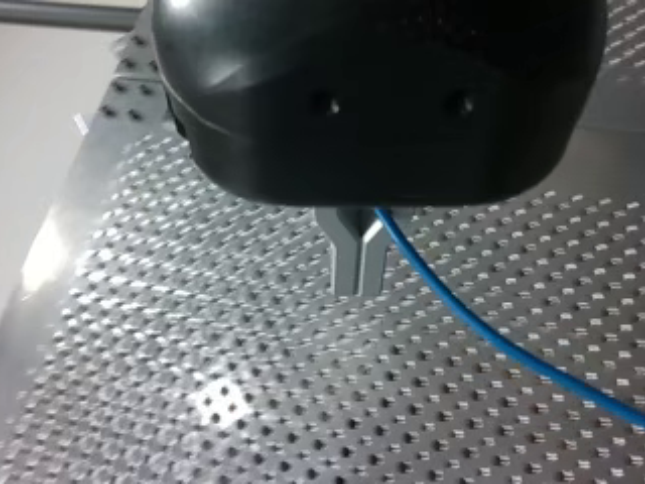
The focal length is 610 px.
### Depth reading at the spot at (x=168, y=115)?
581 mm

### Can you see whether the spot at (x=15, y=57) or the spot at (x=170, y=238) is farther from the camera?
the spot at (x=15, y=57)

### Which has the larger distance to the camera, the spot at (x=146, y=188) or the spot at (x=305, y=390)?
the spot at (x=146, y=188)

### What's the camera depth reading for the spot at (x=271, y=323)?
476 mm

